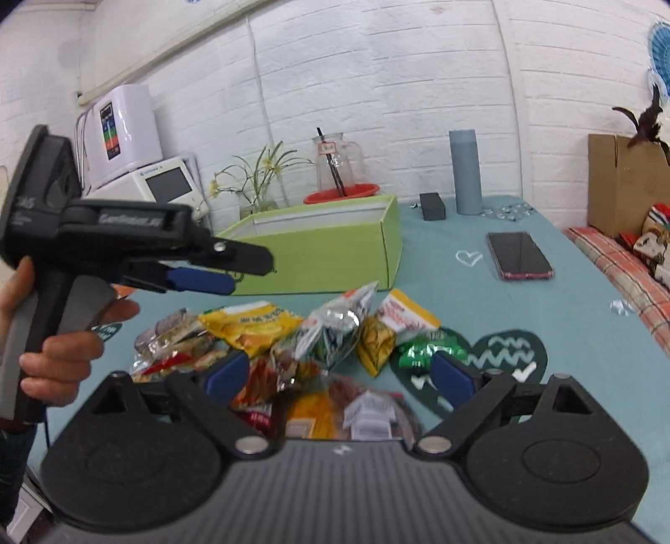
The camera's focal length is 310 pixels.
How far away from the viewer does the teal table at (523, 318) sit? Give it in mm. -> 285 mm
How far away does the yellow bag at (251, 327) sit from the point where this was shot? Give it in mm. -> 281 mm
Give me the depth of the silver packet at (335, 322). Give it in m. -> 0.230 m
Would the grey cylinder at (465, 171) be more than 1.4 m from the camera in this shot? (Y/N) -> N
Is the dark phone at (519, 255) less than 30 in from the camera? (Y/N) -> Y
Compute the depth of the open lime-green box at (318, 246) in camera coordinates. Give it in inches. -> 15.2 in
